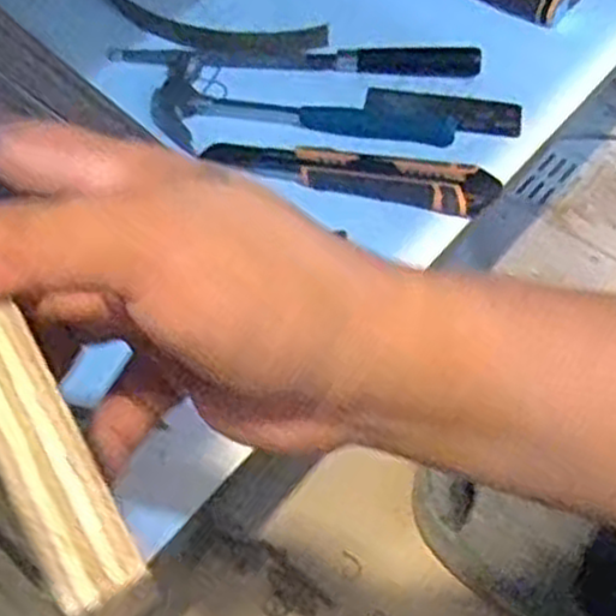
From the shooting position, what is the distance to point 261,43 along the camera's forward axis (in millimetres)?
807

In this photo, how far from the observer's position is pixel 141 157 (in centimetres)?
24.8

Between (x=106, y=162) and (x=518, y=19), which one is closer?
(x=106, y=162)

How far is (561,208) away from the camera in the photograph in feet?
2.992

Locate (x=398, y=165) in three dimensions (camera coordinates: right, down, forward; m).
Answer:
(0.071, -0.113, 0.709)

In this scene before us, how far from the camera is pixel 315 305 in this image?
22.5cm

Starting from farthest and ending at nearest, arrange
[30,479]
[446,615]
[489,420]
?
[446,615]
[489,420]
[30,479]

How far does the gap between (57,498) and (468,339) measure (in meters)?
0.108

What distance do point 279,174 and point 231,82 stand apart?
0.127m

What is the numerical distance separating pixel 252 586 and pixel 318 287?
52.3 cm

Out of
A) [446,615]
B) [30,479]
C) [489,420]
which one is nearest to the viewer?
[30,479]

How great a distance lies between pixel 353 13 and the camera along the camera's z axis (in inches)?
33.21

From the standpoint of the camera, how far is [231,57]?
0.808m

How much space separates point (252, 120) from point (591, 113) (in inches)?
17.08

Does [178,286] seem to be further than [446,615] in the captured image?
No

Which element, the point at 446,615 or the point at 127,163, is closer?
the point at 127,163

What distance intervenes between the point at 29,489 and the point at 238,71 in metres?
0.635

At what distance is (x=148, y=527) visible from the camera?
0.543 meters

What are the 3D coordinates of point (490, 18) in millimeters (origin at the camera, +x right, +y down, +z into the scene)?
(174, -277, 841)

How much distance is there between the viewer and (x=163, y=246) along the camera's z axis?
21.5 centimetres

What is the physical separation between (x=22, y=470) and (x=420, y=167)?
0.539 metres

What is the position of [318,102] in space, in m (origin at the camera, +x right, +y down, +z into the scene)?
(0.009, -0.177, 0.771)

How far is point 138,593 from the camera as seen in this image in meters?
0.696
